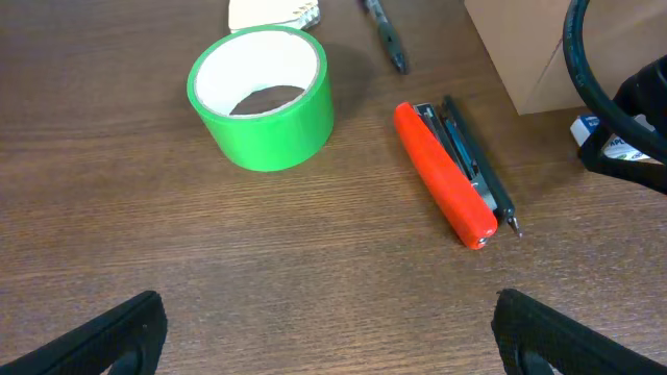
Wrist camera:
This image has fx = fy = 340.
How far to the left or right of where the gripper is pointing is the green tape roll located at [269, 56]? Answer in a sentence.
To be in line with the green tape roll located at [269, 56], the fingertips should slide 4.8 centimetres to the left.

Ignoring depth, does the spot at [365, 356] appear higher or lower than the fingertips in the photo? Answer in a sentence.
The spot at [365, 356] is lower in the photo.

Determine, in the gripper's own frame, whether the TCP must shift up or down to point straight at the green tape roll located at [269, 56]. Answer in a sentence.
In the tool frame, the vertical direction toward the green tape roll located at [269, 56] is up.

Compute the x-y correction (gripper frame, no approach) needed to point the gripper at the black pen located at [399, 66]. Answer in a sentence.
To center the black pen located at [399, 66] on the tool axis, the gripper moves 5.1 centimetres to the right and 4.2 centimetres up.

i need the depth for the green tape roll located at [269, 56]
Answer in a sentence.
Looking through the camera, the green tape roll located at [269, 56] is about 24.6 centimetres away.

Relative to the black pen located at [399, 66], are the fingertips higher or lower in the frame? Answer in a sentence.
The fingertips are lower in the frame.

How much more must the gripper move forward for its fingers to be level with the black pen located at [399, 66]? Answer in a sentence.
The gripper's remaining advance to be level with the black pen located at [399, 66] is 20.8 centimetres.

